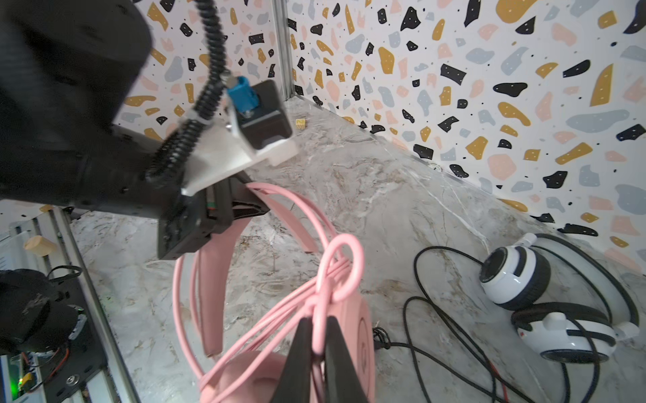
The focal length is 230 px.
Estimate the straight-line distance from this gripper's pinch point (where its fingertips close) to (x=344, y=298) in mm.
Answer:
17

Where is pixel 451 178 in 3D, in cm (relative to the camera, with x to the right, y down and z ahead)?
(34.4, -5.1, 58.5)

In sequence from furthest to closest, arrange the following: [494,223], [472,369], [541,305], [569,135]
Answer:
[494,223], [569,135], [472,369], [541,305]

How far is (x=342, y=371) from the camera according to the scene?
65mm

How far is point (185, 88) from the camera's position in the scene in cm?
62.1

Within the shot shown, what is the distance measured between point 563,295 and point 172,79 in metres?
0.95

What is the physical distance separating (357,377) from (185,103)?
2.470ft

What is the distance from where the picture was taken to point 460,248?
45.9cm

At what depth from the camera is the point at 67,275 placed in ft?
1.40

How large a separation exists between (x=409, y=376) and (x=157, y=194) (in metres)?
0.40

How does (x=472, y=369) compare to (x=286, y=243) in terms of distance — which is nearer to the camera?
(x=472, y=369)

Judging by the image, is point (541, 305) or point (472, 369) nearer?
point (541, 305)

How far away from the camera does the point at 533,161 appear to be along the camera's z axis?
18.50 inches

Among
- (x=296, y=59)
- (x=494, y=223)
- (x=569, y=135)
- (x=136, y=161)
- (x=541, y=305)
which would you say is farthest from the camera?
(x=296, y=59)

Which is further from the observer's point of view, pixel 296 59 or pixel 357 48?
pixel 296 59

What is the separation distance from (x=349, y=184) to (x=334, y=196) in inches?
2.09

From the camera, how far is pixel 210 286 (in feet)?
0.78

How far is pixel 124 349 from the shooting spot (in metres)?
0.36

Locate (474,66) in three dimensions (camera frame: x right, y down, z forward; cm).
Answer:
(31.4, -24.8, 45.3)

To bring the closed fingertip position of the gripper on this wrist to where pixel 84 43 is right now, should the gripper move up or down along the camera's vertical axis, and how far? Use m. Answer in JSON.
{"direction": "up", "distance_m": 0.102}

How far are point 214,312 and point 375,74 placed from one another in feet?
2.03

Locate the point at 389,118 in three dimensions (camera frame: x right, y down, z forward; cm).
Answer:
(20.4, -21.8, 65.0)

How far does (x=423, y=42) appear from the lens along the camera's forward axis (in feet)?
1.61

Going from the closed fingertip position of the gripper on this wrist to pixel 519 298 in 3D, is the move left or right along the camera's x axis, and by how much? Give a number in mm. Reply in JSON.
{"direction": "right", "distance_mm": 297}

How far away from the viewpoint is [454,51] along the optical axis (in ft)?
1.51

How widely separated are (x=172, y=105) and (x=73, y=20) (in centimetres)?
64.3

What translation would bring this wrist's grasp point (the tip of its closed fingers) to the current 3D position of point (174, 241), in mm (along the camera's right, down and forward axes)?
(-109, -20, 80)
